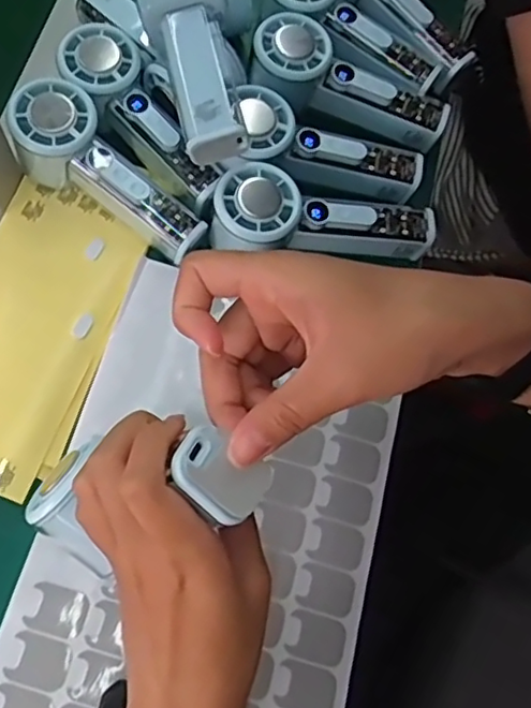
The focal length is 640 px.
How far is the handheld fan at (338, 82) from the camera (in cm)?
48.8
